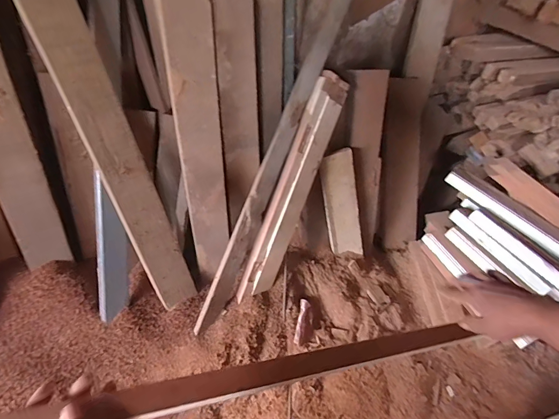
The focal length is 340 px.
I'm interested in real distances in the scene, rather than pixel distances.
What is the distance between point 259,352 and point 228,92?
0.86 meters

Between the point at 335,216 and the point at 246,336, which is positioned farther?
the point at 335,216

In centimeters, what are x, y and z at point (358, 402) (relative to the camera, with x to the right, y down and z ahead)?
(29.2, 71.8, 126.8)

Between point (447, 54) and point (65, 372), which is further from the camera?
point (447, 54)

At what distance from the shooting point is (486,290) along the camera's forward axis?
515mm

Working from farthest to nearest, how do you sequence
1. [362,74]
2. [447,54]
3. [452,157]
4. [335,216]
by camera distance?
[452,157], [447,54], [335,216], [362,74]

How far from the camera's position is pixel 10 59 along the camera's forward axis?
2.868 ft

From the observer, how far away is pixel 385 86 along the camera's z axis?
1303 millimetres

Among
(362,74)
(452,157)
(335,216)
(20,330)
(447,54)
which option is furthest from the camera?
(452,157)

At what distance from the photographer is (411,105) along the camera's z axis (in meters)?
1.58

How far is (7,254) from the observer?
1026mm

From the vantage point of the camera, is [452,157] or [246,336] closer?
[246,336]

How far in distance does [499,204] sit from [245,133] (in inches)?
43.67

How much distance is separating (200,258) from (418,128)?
3.887 feet

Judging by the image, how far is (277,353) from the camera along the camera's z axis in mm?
1212

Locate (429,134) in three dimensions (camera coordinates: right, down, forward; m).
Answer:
(0.800, -0.402, 1.823)

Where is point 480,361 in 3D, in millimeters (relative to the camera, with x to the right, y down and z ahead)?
(839, 636, 1422)

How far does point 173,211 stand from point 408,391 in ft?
3.70

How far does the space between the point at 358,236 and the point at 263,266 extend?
48.0 cm

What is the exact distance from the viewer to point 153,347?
111.9 centimetres

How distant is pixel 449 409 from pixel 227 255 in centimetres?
109.0

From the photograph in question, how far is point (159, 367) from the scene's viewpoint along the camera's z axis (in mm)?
1106

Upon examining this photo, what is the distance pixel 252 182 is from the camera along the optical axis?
3.762ft
